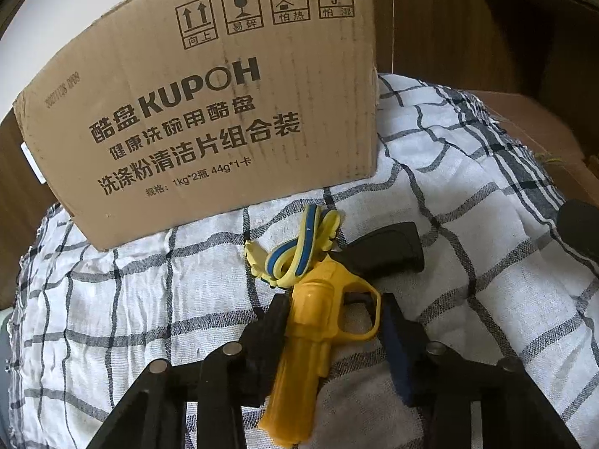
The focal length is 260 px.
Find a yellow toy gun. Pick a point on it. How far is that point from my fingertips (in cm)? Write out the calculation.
Where the fingertips would meet: pixel (332, 302), depth ≈ 13.1 cm
Yellow toy gun: pixel (388, 250), depth ≈ 12.5 cm
Ahead = object depth - fingertip depth = 12.5 - 13.1 = -0.6 cm
Right of the fingertips ≈ 2.8 cm
Down from the fingertips ≈ -2.7 cm
Straight-line distance = sqrt(ahead^2 + right^2 + down^2) = sqrt((-0.6)^2 + 2.8^2 + (-2.7)^2) = 3.9 cm
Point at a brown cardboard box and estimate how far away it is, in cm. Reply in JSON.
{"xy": [225, 89], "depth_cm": 10.3}
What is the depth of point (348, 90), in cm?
12.2
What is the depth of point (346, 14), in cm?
8.8
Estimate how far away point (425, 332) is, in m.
0.085
